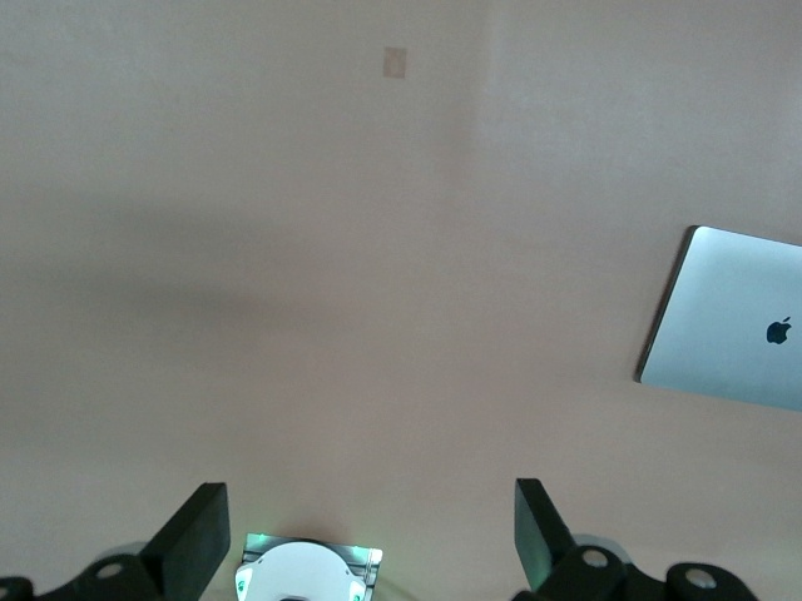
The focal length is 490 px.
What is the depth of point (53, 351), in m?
0.591
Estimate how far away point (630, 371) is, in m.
0.628
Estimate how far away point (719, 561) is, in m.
0.728
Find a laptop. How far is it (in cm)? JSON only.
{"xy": [724, 338], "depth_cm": 61.3}
